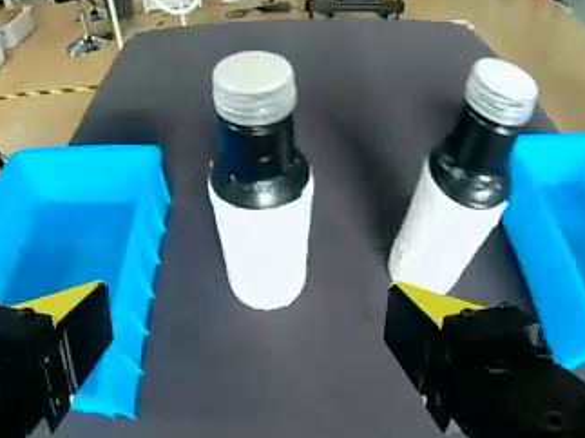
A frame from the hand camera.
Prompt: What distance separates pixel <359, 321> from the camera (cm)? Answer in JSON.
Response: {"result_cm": 30.2}

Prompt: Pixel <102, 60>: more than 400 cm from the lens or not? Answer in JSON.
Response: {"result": false}

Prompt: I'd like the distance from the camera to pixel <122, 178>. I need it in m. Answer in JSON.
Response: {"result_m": 0.337}

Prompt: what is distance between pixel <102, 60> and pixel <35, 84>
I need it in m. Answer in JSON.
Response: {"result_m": 0.462}

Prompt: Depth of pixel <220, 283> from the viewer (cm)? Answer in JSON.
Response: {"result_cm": 32.1}

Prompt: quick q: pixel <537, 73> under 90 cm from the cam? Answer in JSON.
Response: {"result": false}

